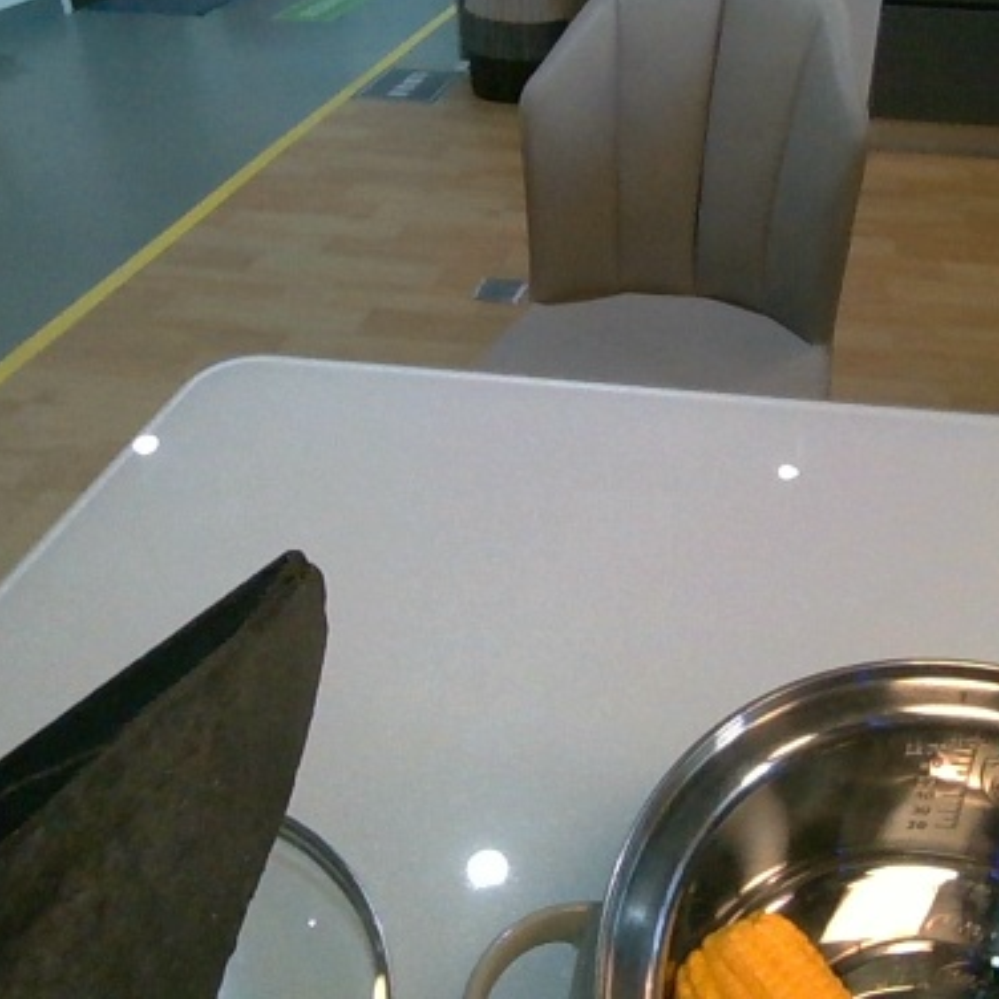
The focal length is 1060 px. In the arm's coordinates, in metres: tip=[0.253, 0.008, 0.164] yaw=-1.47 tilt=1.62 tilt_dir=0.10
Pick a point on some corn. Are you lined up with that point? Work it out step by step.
Corn: at (766, 963)
Spot straight below the gripper: below the image
Offset right in the image ≈ 0.032 m
Offset up in the image ≈ 0.130 m
Image right, in the arm's axes = (cos(yaw), sin(yaw)) = (cos(-1.47), sin(-1.47)) = (0.101, -0.995)
Image up, in the arm's axes = (-sin(yaw), cos(yaw)) = (0.995, 0.101)
Move = offset right × image right + offset up × image up = 0.032 × (0.101, -0.995) + 0.130 × (0.995, 0.101) = (0.133, -0.019) m
Target = tip + move = (0.253, 0.008) + (0.133, -0.019) = (0.386, -0.011) m
Distance to move = √(0.133² + (-0.019)²) = 0.134 m
Lined up (within 0.02 m)? 0.134 ≥ 0.02, so no
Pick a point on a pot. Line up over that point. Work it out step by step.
Pot: at (875, 700)
Spot straight below the gripper: below the image
Offset right in the image ≈ 0.072 m
Offset up in the image ≈ 0.195 m
Image right, in the arm's axes = (cos(yaw), sin(yaw)) = (cos(-1.47), sin(-1.47)) = (0.101, -0.995)
Image up, in the arm's axes = (-sin(yaw), cos(yaw)) = (0.995, 0.101)
Move = offset right × image right + offset up × image up = 0.072 × (0.101, -0.995) + 0.195 × (0.995, 0.101) = (0.201, -0.052) m
Target = tip + move = (0.253, 0.008) + (0.201, -0.052) = (0.454, -0.044) m
Distance to move = √(0.201² + (-0.052)²) = 0.208 m
Lined up to begin with (within 0.02 m)? 0.208 ≥ 0.02, so no
